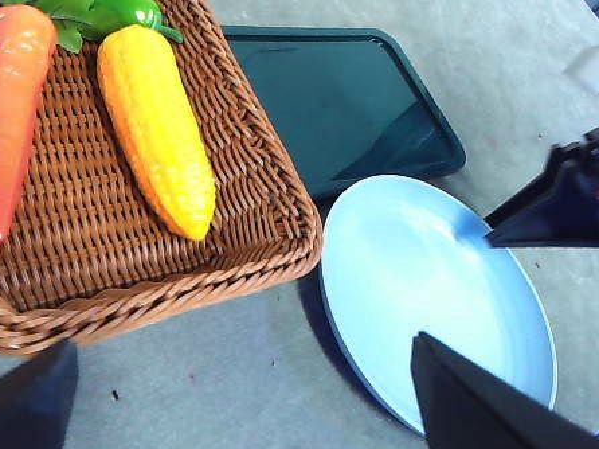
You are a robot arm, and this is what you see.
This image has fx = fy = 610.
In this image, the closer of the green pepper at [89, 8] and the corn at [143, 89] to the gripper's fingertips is the corn.
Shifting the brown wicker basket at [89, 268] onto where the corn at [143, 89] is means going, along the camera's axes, 0.025 m right, 0.101 m up and 0.024 m forward.
